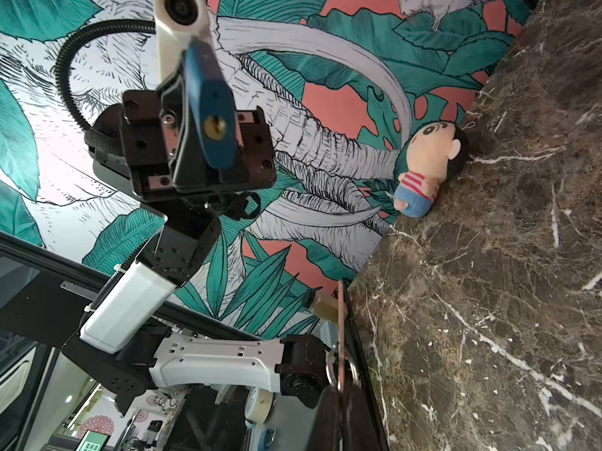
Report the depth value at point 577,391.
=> approx. 20.3 cm
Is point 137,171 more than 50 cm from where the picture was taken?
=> no
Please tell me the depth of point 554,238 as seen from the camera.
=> approx. 27.9 cm
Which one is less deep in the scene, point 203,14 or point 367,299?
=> point 203,14
